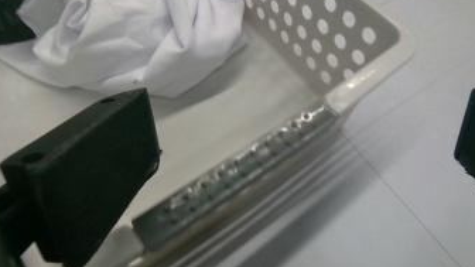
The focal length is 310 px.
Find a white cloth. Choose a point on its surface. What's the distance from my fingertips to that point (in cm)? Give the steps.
Where the fingertips would meet: pixel (297, 114), depth ≈ 10.8 cm
White cloth: pixel (140, 21), depth ≈ 18.5 cm
Ahead = object depth − fingertip depth = 18.5 − 10.8 = 7.7 cm
Right of the fingertips ≈ -9.2 cm
Down from the fingertips ≈ -5.9 cm
Distance = √(ahead² + right² + down²) = √(7.7² + (-9.2)² + (-5.9)²) = 13.4 cm
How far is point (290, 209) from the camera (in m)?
0.18
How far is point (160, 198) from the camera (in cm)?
17.3
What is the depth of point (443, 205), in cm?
19.1
